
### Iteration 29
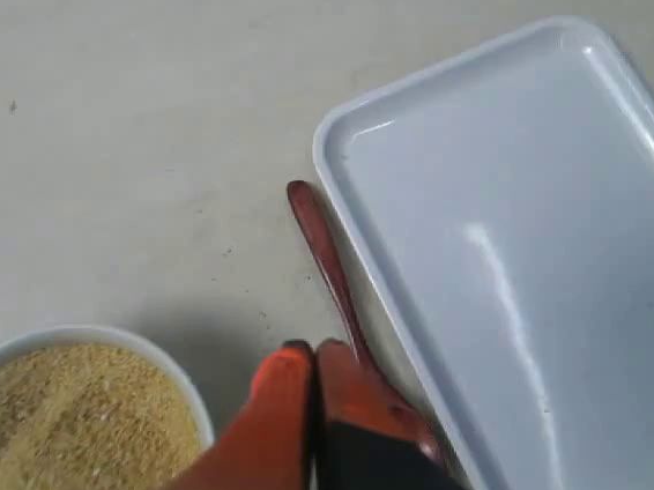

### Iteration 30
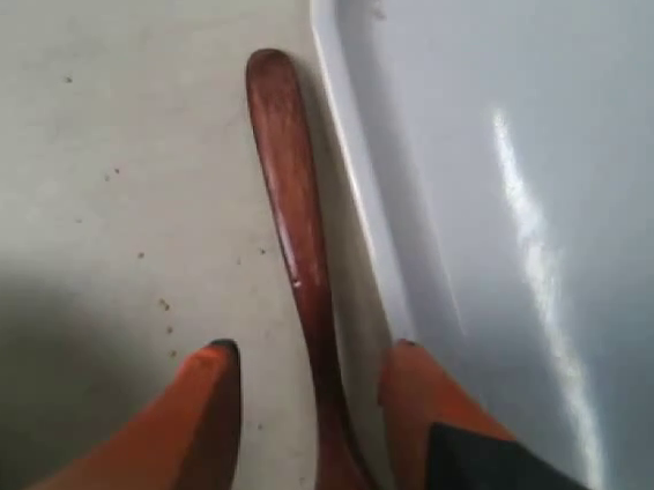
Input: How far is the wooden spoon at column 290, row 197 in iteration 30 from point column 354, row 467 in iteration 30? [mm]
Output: 72
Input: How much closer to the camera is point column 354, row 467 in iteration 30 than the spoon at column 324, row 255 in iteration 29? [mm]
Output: 151
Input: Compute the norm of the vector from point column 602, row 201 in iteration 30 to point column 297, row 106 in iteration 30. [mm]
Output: 85
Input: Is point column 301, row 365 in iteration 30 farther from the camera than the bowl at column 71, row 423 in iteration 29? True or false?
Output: False
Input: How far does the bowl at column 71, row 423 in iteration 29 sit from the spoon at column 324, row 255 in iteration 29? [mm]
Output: 140
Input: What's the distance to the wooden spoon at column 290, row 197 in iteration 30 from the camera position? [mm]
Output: 146
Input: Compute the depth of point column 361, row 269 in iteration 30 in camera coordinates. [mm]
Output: 156
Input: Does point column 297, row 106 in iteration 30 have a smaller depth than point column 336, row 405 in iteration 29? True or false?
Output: False
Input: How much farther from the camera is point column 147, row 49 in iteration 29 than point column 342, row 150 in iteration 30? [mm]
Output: 186
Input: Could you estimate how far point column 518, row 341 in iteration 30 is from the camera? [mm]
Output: 157
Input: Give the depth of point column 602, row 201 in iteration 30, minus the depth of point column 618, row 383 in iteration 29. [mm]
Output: -143
